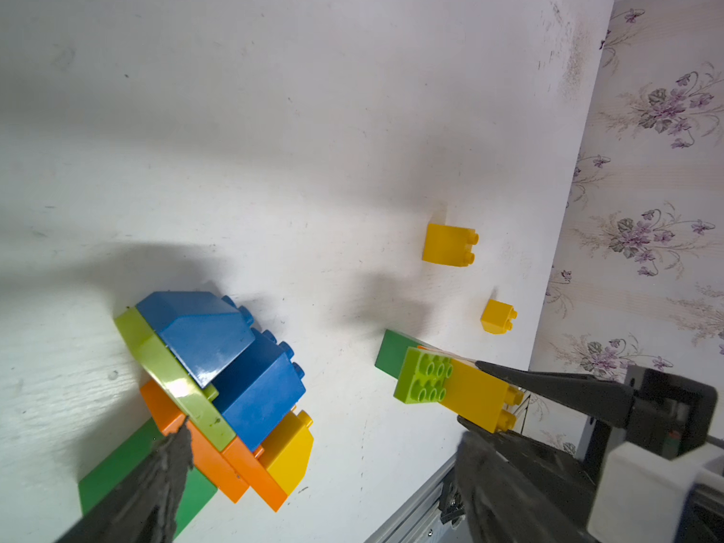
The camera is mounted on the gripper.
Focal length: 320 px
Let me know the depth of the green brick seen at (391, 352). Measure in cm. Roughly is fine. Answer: 27 cm.
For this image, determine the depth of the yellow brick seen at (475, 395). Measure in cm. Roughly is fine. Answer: 23 cm.
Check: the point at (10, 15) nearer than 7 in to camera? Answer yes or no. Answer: Yes.
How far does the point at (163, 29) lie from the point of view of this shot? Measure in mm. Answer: 113 mm.
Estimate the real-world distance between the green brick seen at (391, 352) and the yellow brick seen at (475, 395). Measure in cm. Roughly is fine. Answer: 7 cm.
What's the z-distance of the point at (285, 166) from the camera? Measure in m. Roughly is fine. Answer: 0.17 m.
